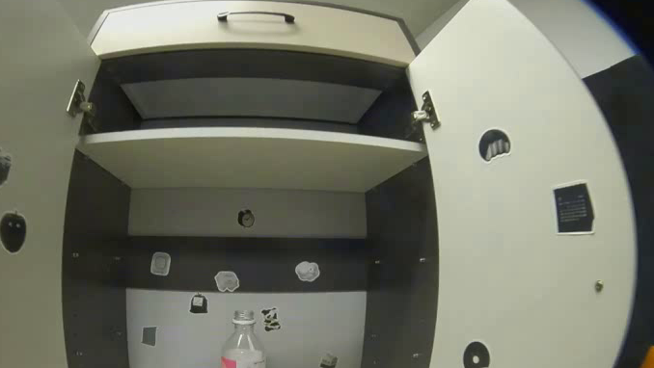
Find out if the dark handle located at (256, 16) is farther than 300 mm from the camera
Answer yes or no. -> Yes
Find out if the point at (492, 211) is farther than 500 mm from the camera
Answer yes or no. -> No
Find out if the point at (130, 166) is farther than 740 mm from the camera
Answer yes or no. -> No
Find out if the point at (320, 32) is farther than 200 mm from the camera
Answer yes or no. -> Yes
